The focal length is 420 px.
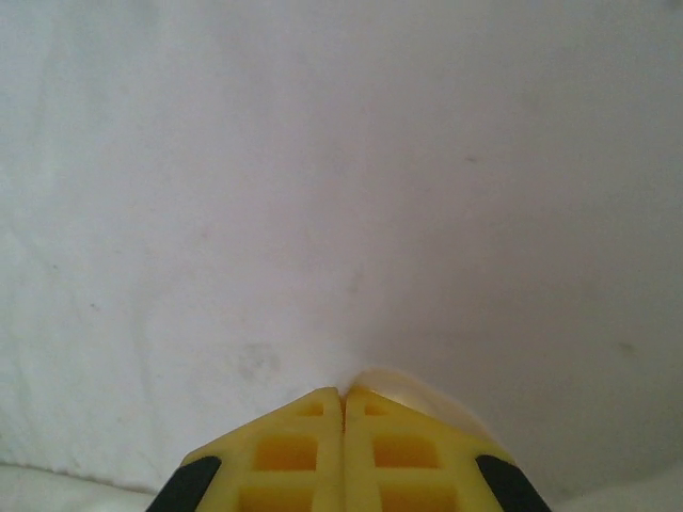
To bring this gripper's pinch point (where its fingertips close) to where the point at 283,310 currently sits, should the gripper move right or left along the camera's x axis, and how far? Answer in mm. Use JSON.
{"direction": "left", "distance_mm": 20}

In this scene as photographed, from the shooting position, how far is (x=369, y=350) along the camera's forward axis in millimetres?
121

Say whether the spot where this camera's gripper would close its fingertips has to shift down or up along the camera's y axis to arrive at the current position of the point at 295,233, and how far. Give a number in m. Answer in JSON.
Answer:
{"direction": "up", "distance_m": 0.041}

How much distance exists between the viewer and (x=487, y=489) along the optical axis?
5.6cm

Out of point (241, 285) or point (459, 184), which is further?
point (241, 285)

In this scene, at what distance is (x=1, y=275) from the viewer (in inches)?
8.06

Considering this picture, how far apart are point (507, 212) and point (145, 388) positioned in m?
0.176

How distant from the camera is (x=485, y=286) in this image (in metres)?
0.098

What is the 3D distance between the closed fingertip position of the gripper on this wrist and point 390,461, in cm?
2.2

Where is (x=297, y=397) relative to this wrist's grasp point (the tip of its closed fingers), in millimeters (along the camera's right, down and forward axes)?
(-17, 15, 51)

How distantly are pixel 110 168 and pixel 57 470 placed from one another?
0.904 feet

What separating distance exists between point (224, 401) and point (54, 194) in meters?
0.103

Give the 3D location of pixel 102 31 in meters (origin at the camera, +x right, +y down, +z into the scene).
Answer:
(-0.067, -0.061, 0.114)

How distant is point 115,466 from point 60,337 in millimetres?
93

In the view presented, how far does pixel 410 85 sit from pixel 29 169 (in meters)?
0.151

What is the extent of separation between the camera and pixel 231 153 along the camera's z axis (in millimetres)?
113

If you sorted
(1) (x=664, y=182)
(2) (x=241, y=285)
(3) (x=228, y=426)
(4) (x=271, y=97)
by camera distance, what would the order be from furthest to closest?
1. (3) (x=228, y=426)
2. (2) (x=241, y=285)
3. (4) (x=271, y=97)
4. (1) (x=664, y=182)

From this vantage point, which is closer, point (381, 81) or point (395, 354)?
point (381, 81)

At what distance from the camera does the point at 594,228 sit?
83 millimetres

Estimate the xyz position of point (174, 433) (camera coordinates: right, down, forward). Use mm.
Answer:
(-81, 85, 195)

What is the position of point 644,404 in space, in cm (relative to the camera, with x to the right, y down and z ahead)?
(6.7, 3.4, 9.3)

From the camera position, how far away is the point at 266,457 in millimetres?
71

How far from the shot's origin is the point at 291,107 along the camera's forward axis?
100 millimetres

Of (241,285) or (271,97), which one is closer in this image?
(271,97)

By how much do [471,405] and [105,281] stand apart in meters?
0.145

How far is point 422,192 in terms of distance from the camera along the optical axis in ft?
0.311

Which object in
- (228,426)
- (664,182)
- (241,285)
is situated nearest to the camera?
(664,182)
